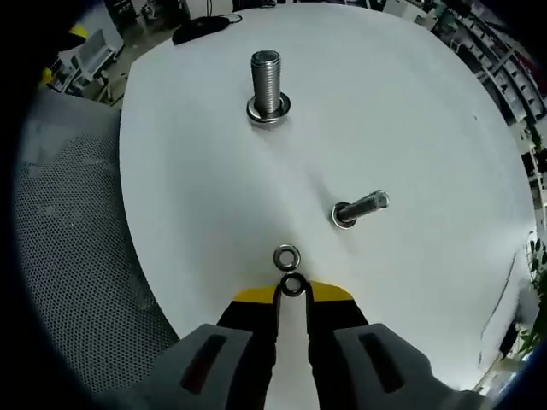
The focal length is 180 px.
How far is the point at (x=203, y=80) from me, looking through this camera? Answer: 160 mm
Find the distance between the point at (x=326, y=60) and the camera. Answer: 172 mm
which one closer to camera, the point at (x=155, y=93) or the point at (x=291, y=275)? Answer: the point at (x=291, y=275)
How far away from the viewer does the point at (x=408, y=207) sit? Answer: 136 mm
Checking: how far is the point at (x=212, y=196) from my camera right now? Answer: 133 mm
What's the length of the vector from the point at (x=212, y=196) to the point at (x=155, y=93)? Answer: 184 mm
